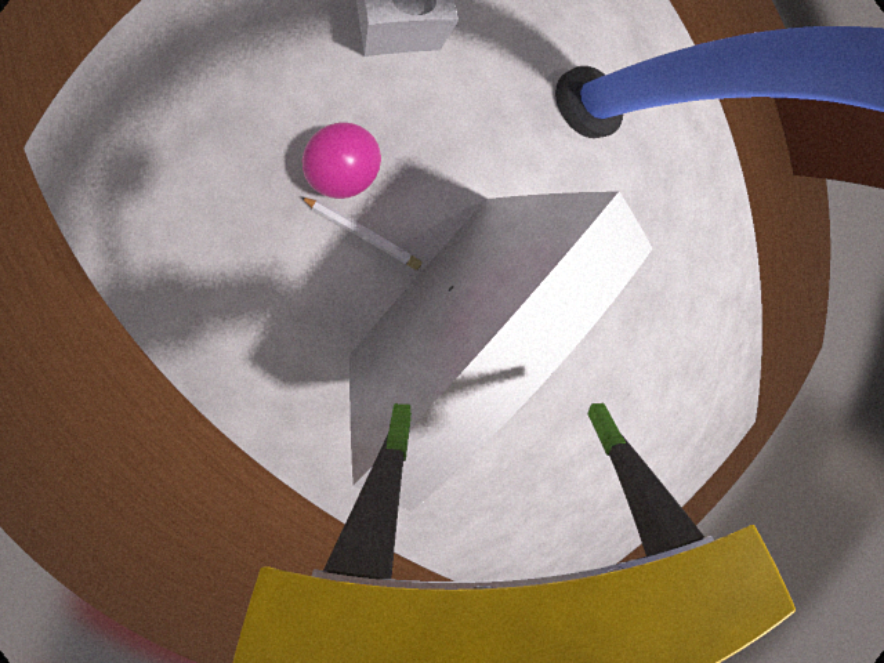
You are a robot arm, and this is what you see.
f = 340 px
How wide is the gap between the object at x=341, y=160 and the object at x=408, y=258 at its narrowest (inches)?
~0.6 inches
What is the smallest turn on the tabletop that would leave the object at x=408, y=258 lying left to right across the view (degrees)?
~33 degrees
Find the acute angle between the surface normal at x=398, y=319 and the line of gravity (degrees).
~90 degrees
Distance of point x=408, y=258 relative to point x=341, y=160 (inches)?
~4.6 inches
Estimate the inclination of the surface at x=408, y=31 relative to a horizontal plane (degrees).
~90 degrees
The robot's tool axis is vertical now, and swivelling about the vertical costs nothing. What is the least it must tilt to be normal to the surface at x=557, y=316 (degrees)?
~0 degrees
